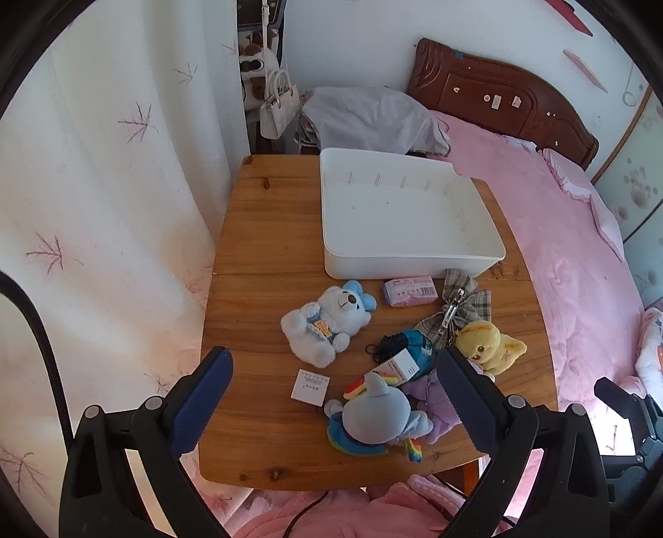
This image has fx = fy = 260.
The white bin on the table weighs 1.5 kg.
1. Can you tell how much farther the camera is from point (268, 246) than from point (208, 96)? Give it in centimetres. Leave out the unit.
16.5
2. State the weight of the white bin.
1.5 kg
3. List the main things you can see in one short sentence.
I can see a table, a white bin, plush toys, small boxes, a checked bow, a bed, a curtain, a white handbag and robot arms.
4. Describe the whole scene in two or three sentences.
A wooden table in a bedroom holds an empty white bin, with several soft toys and small boxes grouped in front of it. A bed with pink covers and a dark wooden headboard stands to the right, and a pale patterned curtain hangs on the left. Dark gripper arms reach in from the lower part of the view.
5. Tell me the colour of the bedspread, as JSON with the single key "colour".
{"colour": "pink"}
